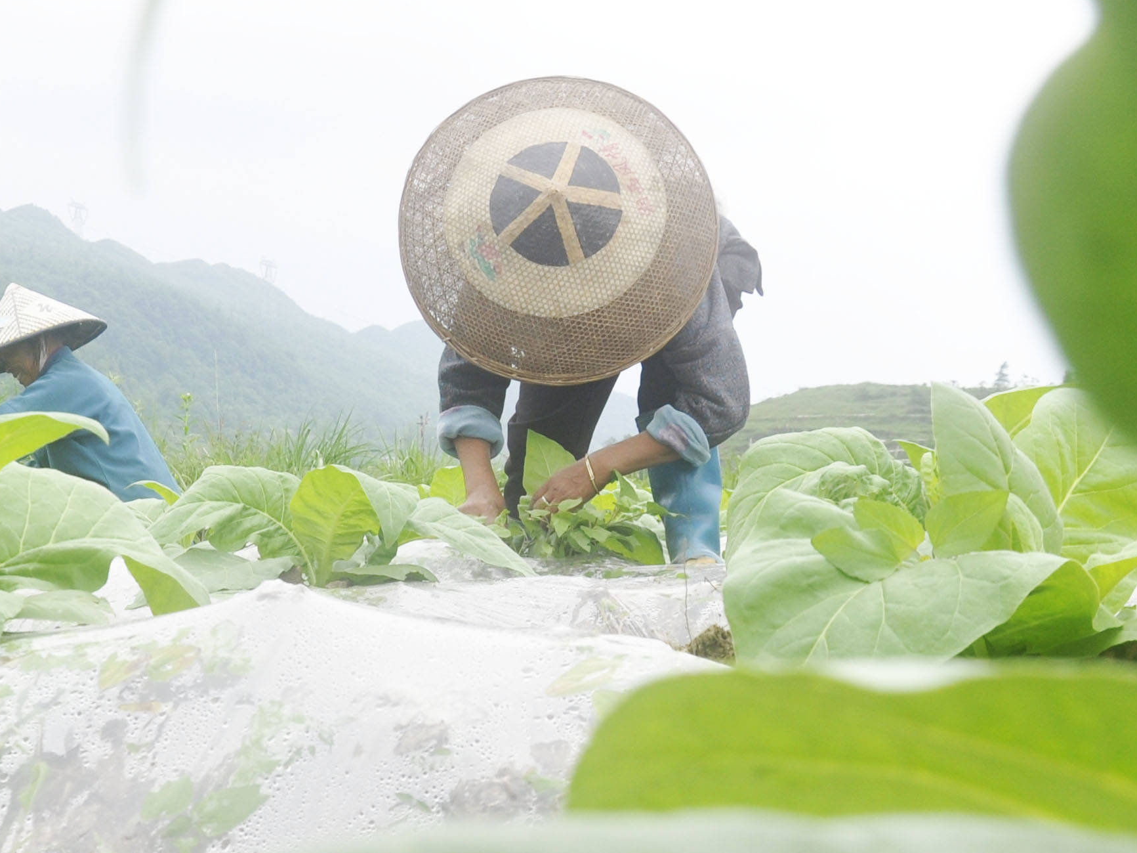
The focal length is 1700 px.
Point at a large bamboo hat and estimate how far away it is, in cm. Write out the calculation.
Position in the image: (556, 230)
Edges: (396, 236), (716, 224)
Apparent size = √((716 − 396)² + (236 − 224)²) = 320 px
True size ≈ 52.5 cm
Distance = focal length × true size ÷ apparent size = 1700 × 52.5 ÷ 320 = 278.9 cm
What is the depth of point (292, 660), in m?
1.335
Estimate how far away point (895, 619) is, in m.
1.187
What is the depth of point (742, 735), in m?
0.537
